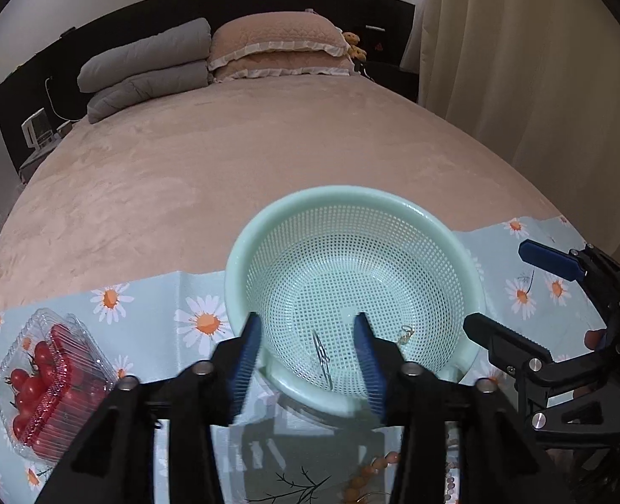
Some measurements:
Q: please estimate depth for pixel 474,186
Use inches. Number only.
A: 16.7
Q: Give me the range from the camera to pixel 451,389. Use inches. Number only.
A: 2.8
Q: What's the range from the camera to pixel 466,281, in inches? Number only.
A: 7.7
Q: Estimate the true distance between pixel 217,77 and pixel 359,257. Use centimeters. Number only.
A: 113.2
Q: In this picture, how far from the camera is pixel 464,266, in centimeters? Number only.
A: 20.4
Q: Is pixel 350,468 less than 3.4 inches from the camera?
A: no
